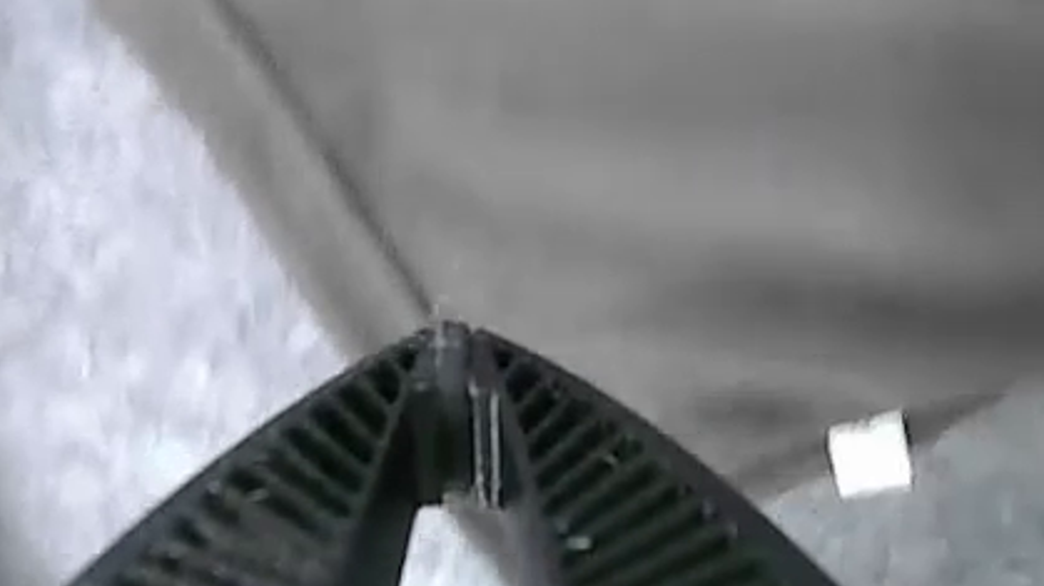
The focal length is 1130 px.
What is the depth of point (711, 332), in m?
0.226
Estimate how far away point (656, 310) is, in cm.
22.5
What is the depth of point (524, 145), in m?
0.211
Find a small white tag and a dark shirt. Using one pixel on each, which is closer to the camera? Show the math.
Small white tag: at (868, 457), depth ≈ 23.7 cm
Dark shirt: at (788, 8), depth ≈ 20.0 cm
Compare the depths: 20.0 < 23.7
Answer: dark shirt
